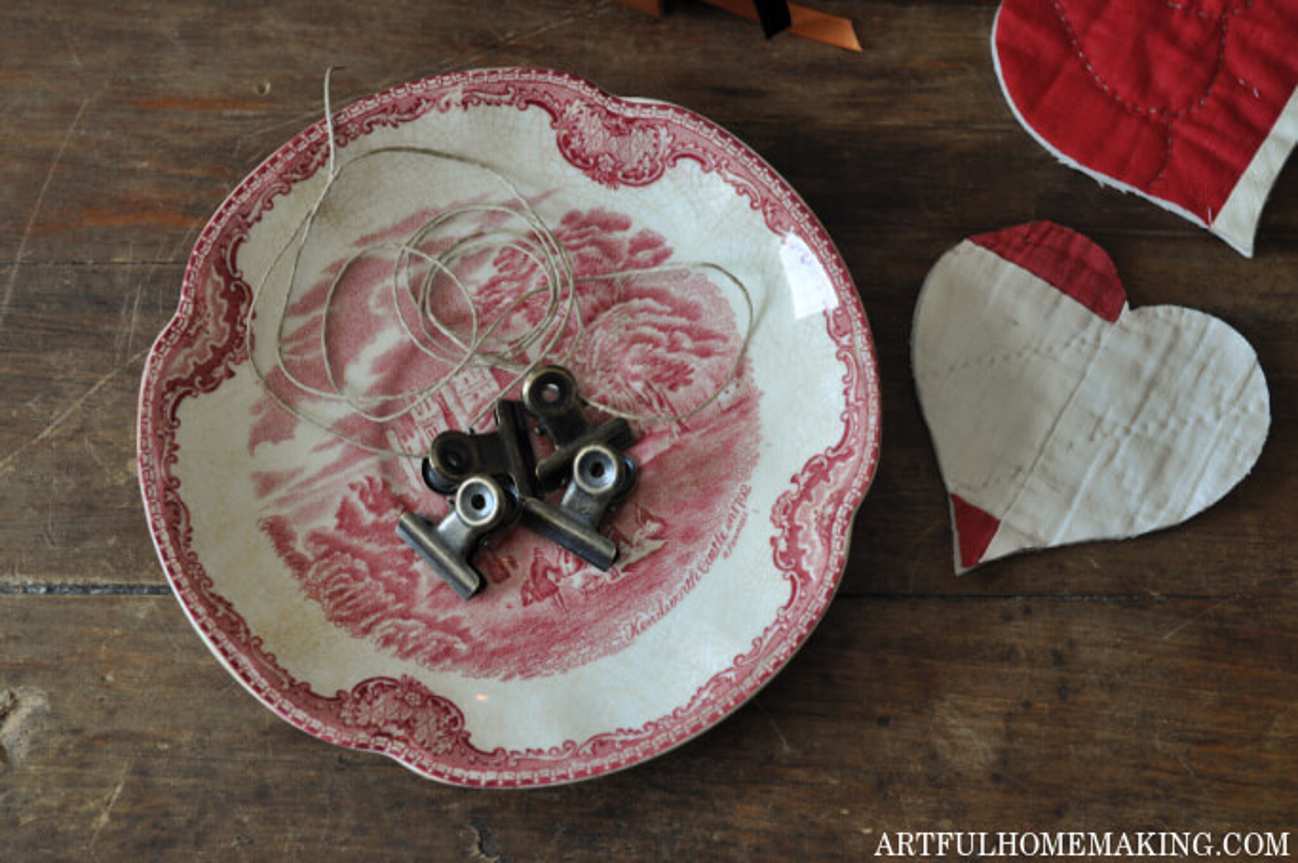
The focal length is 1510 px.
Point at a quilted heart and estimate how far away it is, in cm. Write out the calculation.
Pixel: (1072, 398)
Edges: (916, 318), (1240, 478)
Size in pixels = √((1240 − 916)² + (478 − 318)²) = 361 px
Actual size ≈ 8.1 cm
Distance = focal length × actual size ÷ size in pixels = 1510 × 8.1 ÷ 361 = 33.9 cm
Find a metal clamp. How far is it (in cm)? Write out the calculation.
Pixel: (460, 531)
Edges: (432, 565), (500, 485)
Size in pixels = √((500 − 432)² + (565 − 485)²) = 105 px
Actual size ≈ 2.2 cm
Distance = focal length × actual size ÷ size in pixels = 1510 × 2.2 ÷ 105 = 31.6 cm
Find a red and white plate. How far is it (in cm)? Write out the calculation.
Pixel: (641, 348)
Edges: (179, 594), (852, 291)
Size in pixels = √((852 − 179)² + (594 − 291)²) = 738 px
Actual size ≈ 15.7 cm
Distance = focal length × actual size ÷ size in pixels = 1510 × 15.7 ÷ 738 = 32.1 cm
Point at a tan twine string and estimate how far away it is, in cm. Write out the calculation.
Pixel: (434, 326)
Edges: (251, 299), (753, 314)
Size in pixels = √((753 − 251)² + (314 − 299)²) = 502 px
Actual size ≈ 11.1 cm
Distance = focal length × actual size ÷ size in pixels = 1510 × 11.1 ÷ 502 = 33.4 cm
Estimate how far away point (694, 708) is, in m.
0.308
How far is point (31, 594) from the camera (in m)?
0.329
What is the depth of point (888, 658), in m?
0.328
